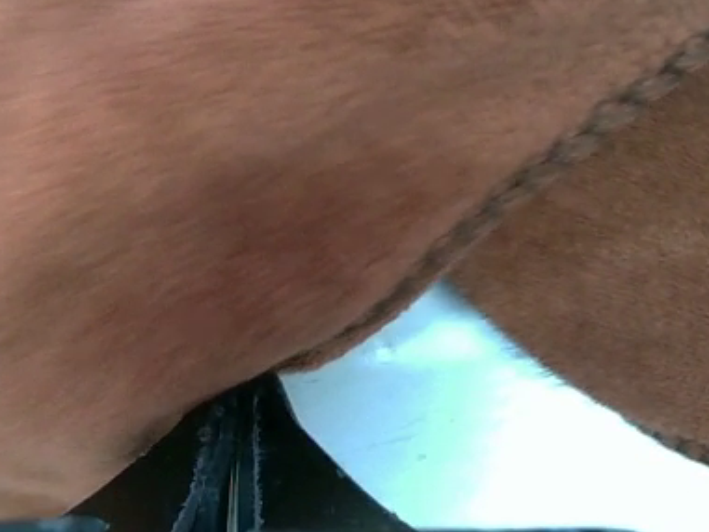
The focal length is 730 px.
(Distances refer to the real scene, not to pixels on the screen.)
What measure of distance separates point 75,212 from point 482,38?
0.196 feet

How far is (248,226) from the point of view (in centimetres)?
10.0

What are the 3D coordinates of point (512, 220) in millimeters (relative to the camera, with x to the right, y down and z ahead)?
(33, -10, 158)

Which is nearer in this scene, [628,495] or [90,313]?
[90,313]

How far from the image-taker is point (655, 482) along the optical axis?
0.523 feet

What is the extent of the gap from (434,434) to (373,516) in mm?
86

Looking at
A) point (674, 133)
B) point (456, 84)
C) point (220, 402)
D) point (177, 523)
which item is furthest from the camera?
point (674, 133)

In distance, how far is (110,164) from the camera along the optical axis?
98mm

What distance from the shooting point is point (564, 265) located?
15.8 centimetres

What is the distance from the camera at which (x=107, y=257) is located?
10.1 cm

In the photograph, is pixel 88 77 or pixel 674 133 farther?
pixel 674 133

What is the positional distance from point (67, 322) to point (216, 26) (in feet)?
0.158

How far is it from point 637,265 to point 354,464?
0.074m

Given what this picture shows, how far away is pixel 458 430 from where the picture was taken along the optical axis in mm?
162

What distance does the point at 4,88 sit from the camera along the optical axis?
104 millimetres

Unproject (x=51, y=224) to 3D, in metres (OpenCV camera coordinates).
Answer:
(-0.044, -0.006, 0.100)

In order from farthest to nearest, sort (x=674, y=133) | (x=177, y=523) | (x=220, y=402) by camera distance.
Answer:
(x=674, y=133) > (x=220, y=402) > (x=177, y=523)

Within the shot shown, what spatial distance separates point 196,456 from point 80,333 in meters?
0.027

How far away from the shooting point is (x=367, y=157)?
98 millimetres

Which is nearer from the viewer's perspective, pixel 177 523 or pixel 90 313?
pixel 177 523

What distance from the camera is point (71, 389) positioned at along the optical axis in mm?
108

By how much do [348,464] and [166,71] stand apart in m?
0.100

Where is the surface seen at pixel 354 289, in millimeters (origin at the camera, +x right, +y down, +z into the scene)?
(0, 3, 105)
